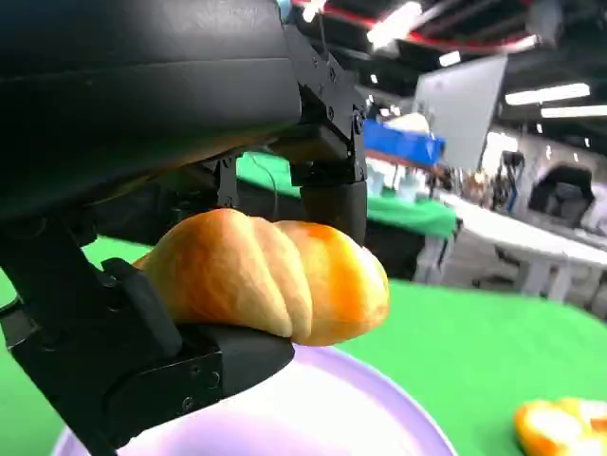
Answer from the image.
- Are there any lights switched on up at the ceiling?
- Yes, several bright lights are on at the ceiling.
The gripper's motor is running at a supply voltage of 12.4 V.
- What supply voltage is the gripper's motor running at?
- The gripper's motor is running at 12.4 V.
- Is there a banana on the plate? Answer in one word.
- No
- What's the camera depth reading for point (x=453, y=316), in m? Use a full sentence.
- Along the camera's viewing axis, point (x=453, y=316) is 0.5 m out.
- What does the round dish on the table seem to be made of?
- It seems to be made of plastic.
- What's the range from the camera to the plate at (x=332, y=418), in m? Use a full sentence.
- In camera coordinates, the plate at (x=332, y=418) has a depth of 0.2 m.
